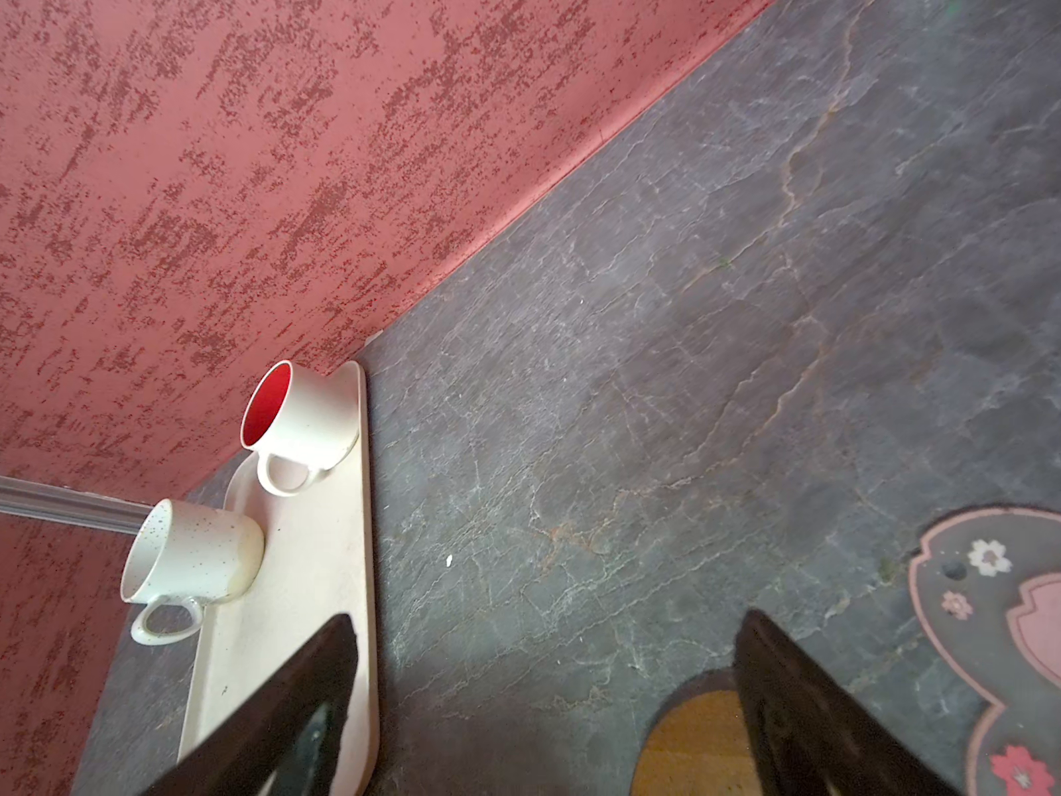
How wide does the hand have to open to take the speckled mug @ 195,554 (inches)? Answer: 4.7in
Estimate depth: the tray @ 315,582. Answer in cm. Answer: 41.0cm
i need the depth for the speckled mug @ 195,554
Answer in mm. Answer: 427mm
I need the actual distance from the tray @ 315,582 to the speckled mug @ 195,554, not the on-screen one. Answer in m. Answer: 0.125m
